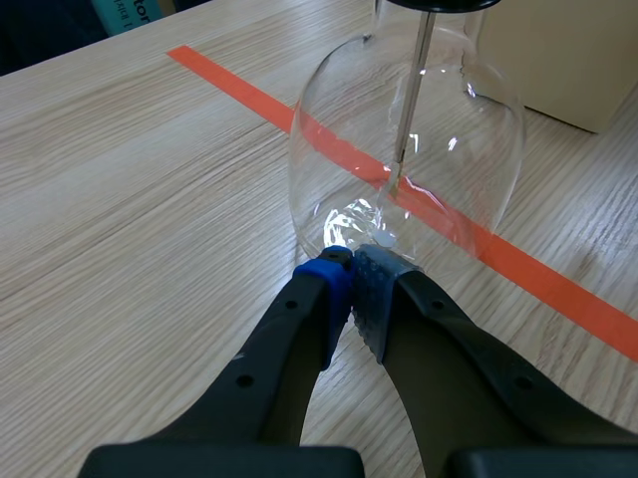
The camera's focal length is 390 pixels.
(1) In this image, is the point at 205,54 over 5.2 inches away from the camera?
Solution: Yep.
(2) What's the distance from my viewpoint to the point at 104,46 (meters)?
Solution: 0.322 meters.
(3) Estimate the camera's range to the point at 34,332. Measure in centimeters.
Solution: 17.0 centimeters.
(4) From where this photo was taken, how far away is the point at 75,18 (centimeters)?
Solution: 36.2 centimeters.
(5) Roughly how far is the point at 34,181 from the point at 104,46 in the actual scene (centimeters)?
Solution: 16.1 centimeters.
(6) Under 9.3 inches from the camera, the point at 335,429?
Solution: Yep.
